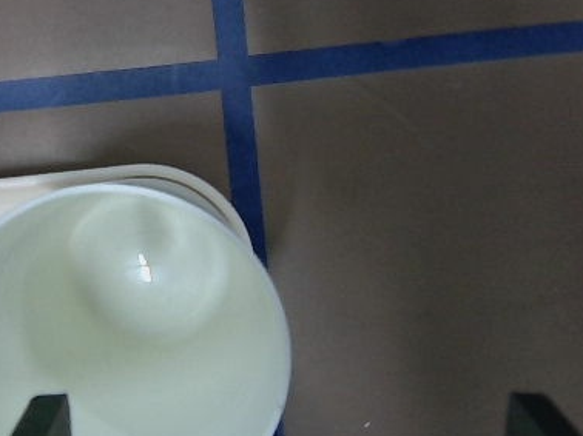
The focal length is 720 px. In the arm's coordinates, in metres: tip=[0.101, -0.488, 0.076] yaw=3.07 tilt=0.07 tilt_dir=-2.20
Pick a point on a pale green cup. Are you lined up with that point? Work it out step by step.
Pale green cup: pixel (114, 352)
Spot straight below the gripper: (295, 408)
Error right in the picture ≈ -0.052 m
Error up in the picture ≈ -0.011 m (measured in the arm's xy plane; from this camera angle, the point appears above the landing spot)
Picture right, in the arm's axes = (cos(yaw), sin(yaw)) = (cos(3.07), sin(3.07)) = (-0.997, 0.072)
Picture up, in the arm's axes = (-sin(yaw), cos(yaw)) = (-0.072, -0.997)
Move = error right * picture right + error up * picture up = -0.052 * (-0.997, 0.072) + (-0.011) * (-0.072, -0.997) = (0.053, 0.007) m
Target = tip + move = (0.101, -0.488) + (0.053, 0.007) = (0.154, -0.481) m
Distance to move = sqrt(0.053^2 + 0.007^2) = 0.053 m
Lined up (within 0.02 m)? 0.053 >= 0.02, so no
